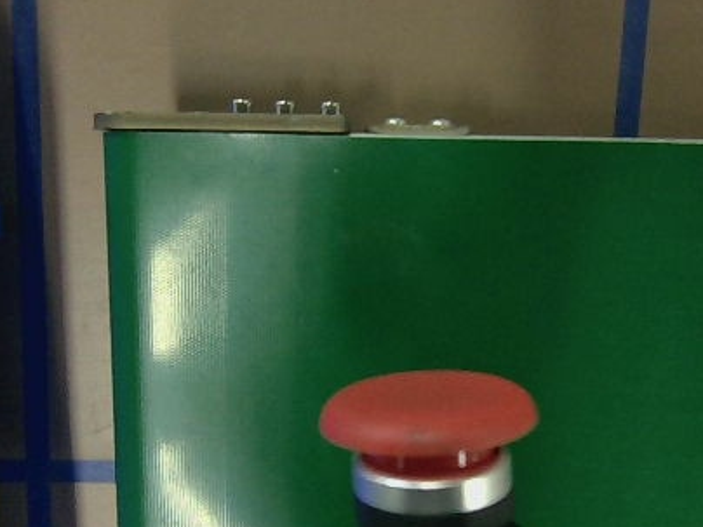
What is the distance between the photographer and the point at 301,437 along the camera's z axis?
0.897 ft

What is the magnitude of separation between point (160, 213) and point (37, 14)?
117 millimetres

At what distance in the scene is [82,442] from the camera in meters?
0.345

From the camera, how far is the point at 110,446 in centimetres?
34.5

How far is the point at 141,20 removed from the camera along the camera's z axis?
324 millimetres

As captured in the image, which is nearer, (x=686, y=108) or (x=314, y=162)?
(x=314, y=162)

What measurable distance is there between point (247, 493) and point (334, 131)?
0.126m

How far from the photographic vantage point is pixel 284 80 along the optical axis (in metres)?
0.326

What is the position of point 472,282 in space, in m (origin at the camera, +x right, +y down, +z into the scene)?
(0.040, 0.006, 0.268)

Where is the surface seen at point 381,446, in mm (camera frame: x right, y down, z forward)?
(5, 33, 143)

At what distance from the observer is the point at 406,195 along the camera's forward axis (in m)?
0.264

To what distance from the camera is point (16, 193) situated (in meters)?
0.332

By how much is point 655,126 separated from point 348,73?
0.126m

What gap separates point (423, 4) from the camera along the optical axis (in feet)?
1.057

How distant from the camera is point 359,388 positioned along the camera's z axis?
165 mm

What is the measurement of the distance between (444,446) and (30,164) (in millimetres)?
250

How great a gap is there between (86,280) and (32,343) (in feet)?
0.116

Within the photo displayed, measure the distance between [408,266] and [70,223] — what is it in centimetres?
15.0

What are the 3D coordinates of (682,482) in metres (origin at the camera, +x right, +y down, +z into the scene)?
(0.116, 0.076, 0.274)

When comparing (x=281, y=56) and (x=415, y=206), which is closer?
(x=415, y=206)

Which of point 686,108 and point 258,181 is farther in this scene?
point 686,108
